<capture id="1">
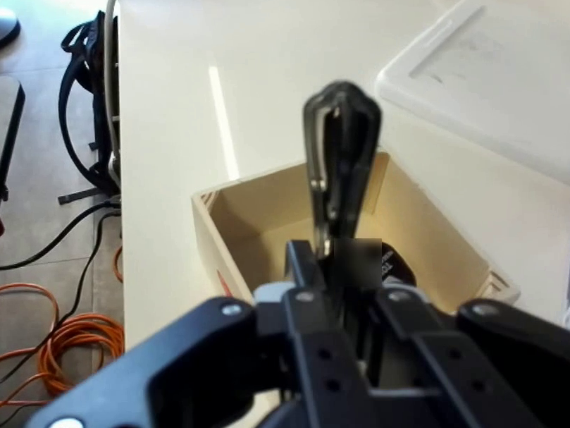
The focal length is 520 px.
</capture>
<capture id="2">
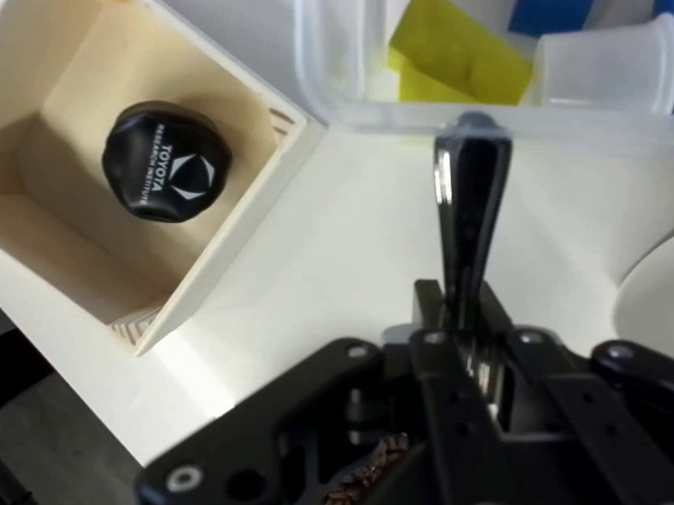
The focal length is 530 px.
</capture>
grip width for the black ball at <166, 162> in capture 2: 5.3 cm
